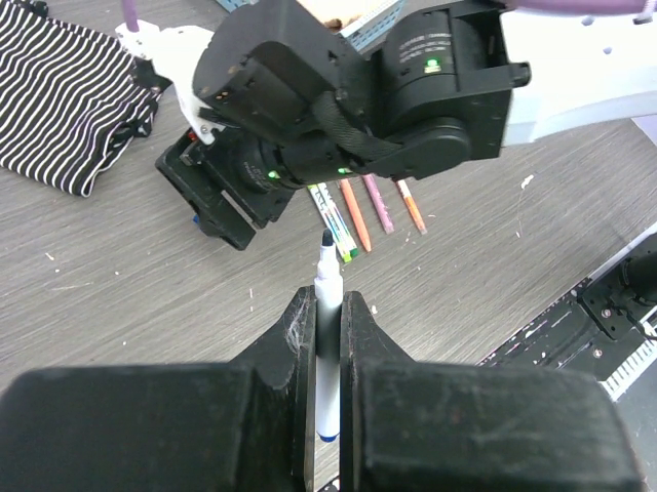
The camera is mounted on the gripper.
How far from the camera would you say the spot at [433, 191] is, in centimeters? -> about 53.1 cm
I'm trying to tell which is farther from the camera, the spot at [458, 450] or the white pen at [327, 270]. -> the white pen at [327, 270]
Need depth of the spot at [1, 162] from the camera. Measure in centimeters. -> about 41.6 cm
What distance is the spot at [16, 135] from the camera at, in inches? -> about 16.9 in
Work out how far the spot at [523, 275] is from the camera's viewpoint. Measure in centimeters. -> about 51.4 cm
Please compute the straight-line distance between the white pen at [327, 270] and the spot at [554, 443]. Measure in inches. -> about 3.7 in
